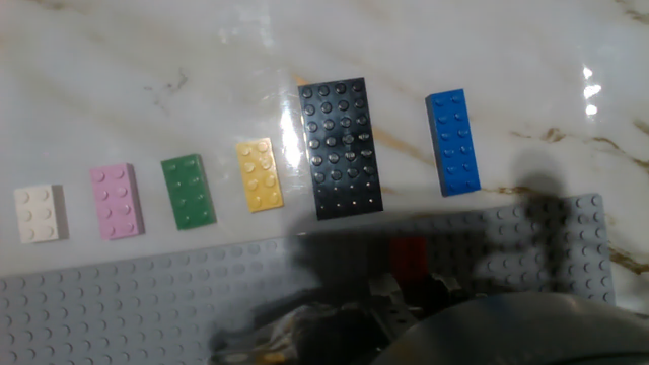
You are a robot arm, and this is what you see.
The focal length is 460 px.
Prompt: How wide do my fingers need to spread to hold the larger black plate at (340,148)? Use centimeters. Answer in a sentence.
Response: I'd estimate 3.1 cm.

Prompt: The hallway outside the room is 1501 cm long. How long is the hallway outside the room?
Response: The hallway is 1501 cm long.

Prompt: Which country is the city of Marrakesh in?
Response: Morocco

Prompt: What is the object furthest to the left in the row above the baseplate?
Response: It is a white toy building brick with studs on top.

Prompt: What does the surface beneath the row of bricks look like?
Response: It is a pale, shiny, marble-like surface with brownish veins.

Prompt: Before I go further, how long is the larger black plate at (340,148)? Use centimeters. Tell me briefly.
Response: Best guess, 6.4 cm.

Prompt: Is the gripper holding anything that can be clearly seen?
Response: No, nothing can clearly be seen held in the gripper, though its tip is close to a red brick on the baseplate.

